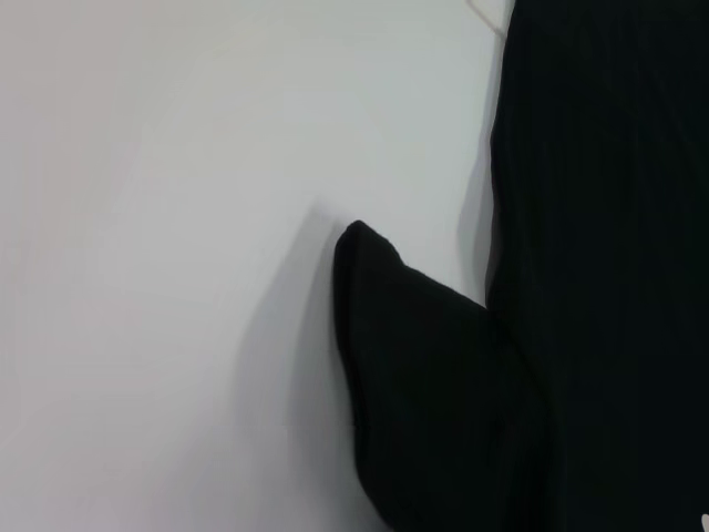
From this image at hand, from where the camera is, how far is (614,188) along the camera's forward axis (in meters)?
0.36

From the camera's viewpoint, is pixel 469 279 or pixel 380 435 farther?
pixel 469 279

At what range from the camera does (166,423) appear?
0.570 feet

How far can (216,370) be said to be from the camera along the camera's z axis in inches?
7.36

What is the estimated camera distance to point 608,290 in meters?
0.33

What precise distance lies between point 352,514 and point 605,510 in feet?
0.41

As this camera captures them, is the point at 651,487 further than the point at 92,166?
Yes

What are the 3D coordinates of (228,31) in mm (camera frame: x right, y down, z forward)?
(-39, -79, 225)

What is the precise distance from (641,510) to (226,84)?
23.9 centimetres

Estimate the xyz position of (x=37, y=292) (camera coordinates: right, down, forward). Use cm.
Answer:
(-7.4, 0.5, 16.3)

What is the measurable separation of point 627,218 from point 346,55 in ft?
0.62

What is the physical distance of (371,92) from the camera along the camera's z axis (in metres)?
0.26

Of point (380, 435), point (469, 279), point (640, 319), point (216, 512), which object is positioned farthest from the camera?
point (640, 319)

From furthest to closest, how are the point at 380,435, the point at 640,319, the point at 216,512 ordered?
the point at 640,319, the point at 380,435, the point at 216,512

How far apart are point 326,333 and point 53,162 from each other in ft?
0.30

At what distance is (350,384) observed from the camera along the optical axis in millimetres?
216

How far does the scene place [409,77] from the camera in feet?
0.92

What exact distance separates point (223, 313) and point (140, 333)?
2.6cm

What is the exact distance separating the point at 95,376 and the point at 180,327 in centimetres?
2.6

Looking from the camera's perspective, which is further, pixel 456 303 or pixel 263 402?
pixel 456 303

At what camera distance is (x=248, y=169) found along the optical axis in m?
0.21

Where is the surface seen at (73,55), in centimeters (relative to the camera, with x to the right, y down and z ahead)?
(-7.5, -5.9, 18.7)

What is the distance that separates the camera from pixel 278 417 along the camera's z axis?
195 millimetres
